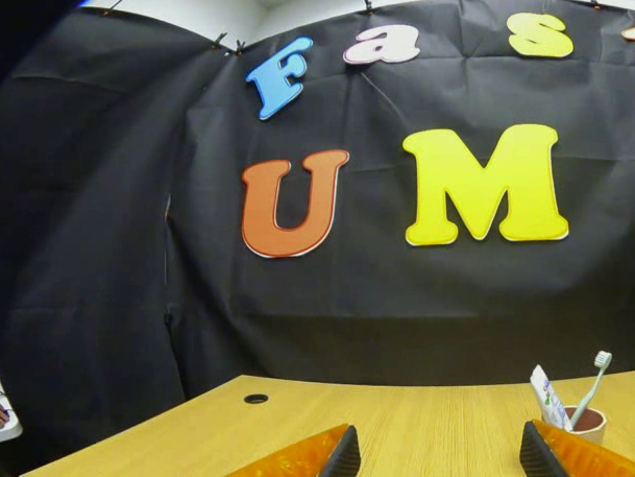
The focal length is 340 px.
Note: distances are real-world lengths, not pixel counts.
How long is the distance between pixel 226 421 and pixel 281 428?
9.2cm

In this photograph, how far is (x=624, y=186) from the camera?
369 millimetres

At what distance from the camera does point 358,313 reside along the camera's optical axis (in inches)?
21.54

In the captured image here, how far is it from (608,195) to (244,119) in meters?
0.774

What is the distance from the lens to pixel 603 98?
40.1 cm

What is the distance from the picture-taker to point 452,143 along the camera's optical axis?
1.679 ft

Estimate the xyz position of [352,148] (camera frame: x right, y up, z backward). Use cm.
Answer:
(5.5, 18.9, -60.4)

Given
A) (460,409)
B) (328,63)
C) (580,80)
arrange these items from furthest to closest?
(328,63) > (580,80) > (460,409)

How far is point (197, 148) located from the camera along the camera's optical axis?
75.7 cm

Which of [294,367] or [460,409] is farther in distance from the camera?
[294,367]

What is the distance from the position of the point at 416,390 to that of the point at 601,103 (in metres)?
0.682

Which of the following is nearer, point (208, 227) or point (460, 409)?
point (460, 409)

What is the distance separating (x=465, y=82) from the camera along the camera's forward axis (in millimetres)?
524

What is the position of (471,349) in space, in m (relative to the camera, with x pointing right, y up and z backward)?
(0.240, -0.200, -0.460)

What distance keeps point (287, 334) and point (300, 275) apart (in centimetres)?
13.1

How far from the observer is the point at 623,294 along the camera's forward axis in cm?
35.5

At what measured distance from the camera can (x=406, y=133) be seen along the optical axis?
55.9 centimetres

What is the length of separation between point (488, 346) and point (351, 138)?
48.8 cm

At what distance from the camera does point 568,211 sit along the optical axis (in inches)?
16.17

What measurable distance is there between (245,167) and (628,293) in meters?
0.789

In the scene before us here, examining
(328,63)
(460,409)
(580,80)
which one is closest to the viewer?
(460,409)

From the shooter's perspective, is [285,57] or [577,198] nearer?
[577,198]

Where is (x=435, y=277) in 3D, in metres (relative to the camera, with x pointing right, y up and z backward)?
(0.184, -0.068, -0.494)
